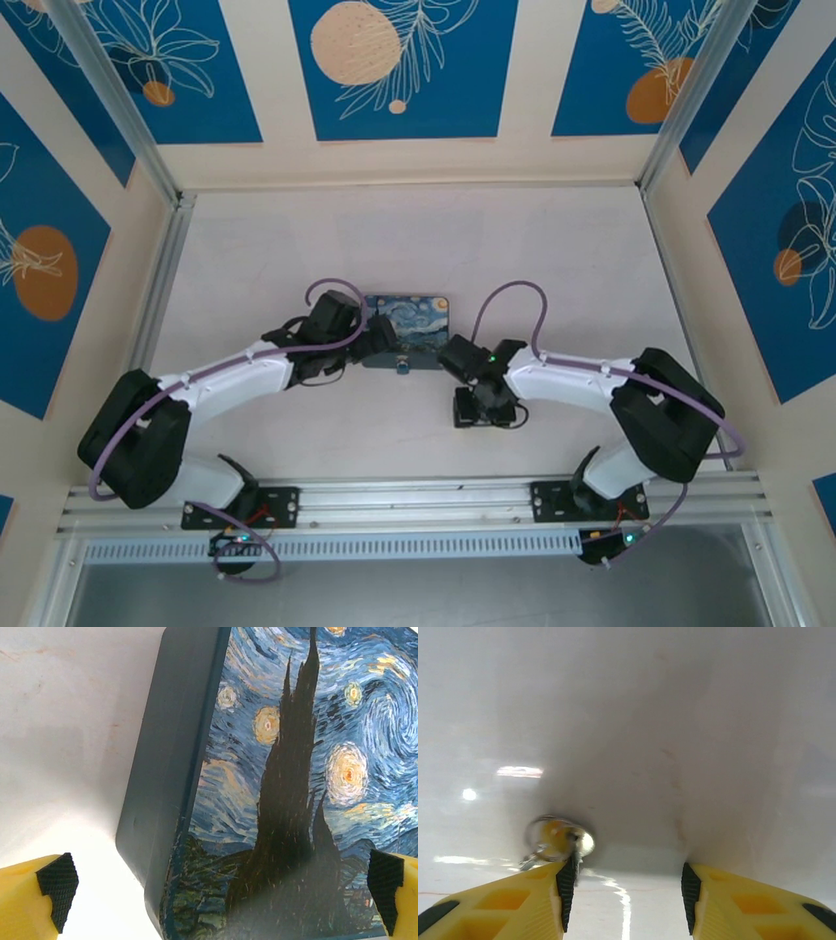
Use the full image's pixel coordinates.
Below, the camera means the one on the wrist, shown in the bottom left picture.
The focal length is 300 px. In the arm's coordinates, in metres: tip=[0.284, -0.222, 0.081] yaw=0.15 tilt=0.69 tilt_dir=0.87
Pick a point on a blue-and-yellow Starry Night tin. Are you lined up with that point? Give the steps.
Blue-and-yellow Starry Night tin: at (298, 766)
Going straight down, the gripper lands at: (220, 868)
Offset right in the image ≈ 0.022 m
Offset up in the image ≈ 0.031 m
Image right, in the arm's axes = (cos(yaw), sin(yaw)) = (cos(0.15), sin(0.15)) = (0.989, 0.149)
Image up, in the arm's axes = (-sin(yaw), cos(yaw)) = (-0.149, 0.989)
Move = offset right × image right + offset up × image up = 0.022 × (0.989, 0.149) + 0.031 × (-0.149, 0.989) = (0.017, 0.034) m
Goal = tip + move = (0.284, -0.222) + (0.017, 0.034) = (0.301, -0.188) m
Length of the move = √(0.017² + 0.034²) = 0.038 m
Lined up (within 0.02 m)? 0.038 ≥ 0.02, so no
